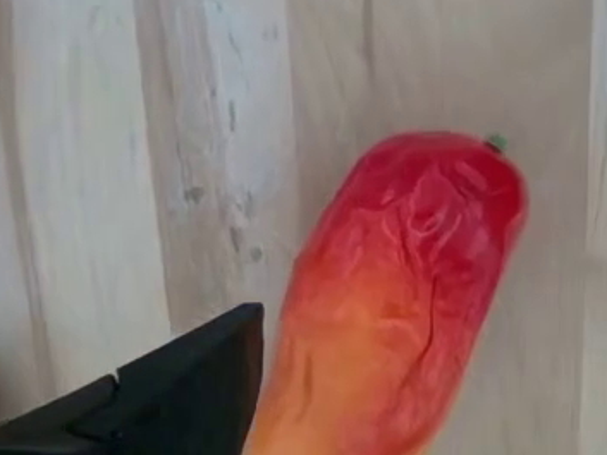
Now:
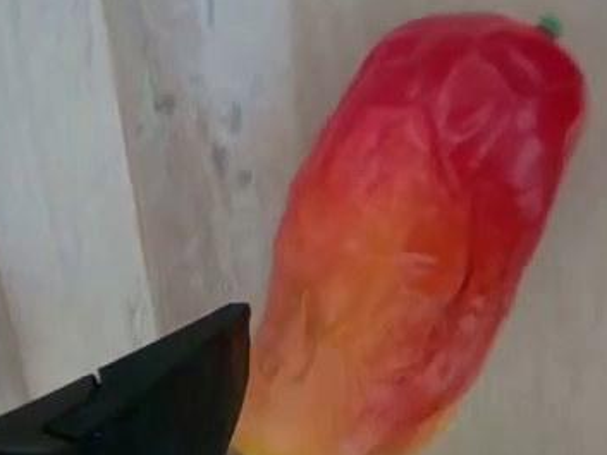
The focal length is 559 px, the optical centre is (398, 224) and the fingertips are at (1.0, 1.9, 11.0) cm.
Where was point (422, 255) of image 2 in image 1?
[395, 322]
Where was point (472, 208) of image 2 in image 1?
[434, 287]
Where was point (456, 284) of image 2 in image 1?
[422, 344]
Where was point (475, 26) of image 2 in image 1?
[436, 145]
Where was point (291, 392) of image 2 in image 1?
[291, 432]
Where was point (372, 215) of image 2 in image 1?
[356, 292]
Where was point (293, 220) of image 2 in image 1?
[295, 293]
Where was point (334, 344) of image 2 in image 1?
[326, 392]
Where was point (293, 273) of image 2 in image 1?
[294, 335]
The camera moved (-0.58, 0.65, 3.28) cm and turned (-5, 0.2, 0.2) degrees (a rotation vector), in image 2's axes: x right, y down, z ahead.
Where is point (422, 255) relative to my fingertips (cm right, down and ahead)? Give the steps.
Match in image 1: (395, 322)
Lens distortion: small
With the camera's turn undone = (395, 322) rotated by (5, -0.2, -0.2) degrees = (393, 272)
Disparity in x = 393 − 422 = -29 px
Pixels from centre = 393 − 398 = -5 px
Depth = (focal length × move right − pixels from centre × move ahead) / disparity = (559 × (-0.58) − (-5) × 3.28) / (-29) = (-324.22 − (-16.4)) / (-29) = -307.82 / (-29) = 10.6 cm
Right of the camera = (x − centre x) × depth / focal length = (422 − 398) × 10.6 / 559 = 0.5 cm
Down from the camera = (y − centre y) × depth / focal length = (255 − 224) × 10.6 / 559 = 0.6 cm
Offset = (right, down, depth) − fingertips = (0.5, 0.6, 10.6) − (1.0, 1.9, 11.0) = (-0.5, -1.3, -0.4) cm
Between the fingers? maybe
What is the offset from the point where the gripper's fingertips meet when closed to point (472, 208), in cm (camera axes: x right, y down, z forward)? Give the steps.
Match in image 1: (434, 287)
Lens distortion: small
With the camera's turn undone = (434, 287) rotated by (5, -0.2, -0.2) degrees = (432, 238)
Disparity in x = 432 − 472 = -40 px
Pixels from centre = 432 − 398 = 34 px
Depth = (focal length × move right − pixels from centre × move ahead) / disparity = (559 × (-0.58) − 34 × 3.28) / (-40) = (-324.22 − 111.52) / (-40) = -435.74 / (-40) = 10.9 cm
Right of the camera = (x − centre x) × depth / focal length = (472 − 398) × 10.9 / 559 = 1.4 cm
Down from the camera = (y − centre y) × depth / focal length = (208 − 224) × 10.9 / 559 = -0.3 cm
Offset = (right, down, depth) − fingertips = (1.4, -0.3, 10.9) − (1.0, 1.9, 11.0) = (0.4, -2.2, -0.1) cm
Between the fingers? no
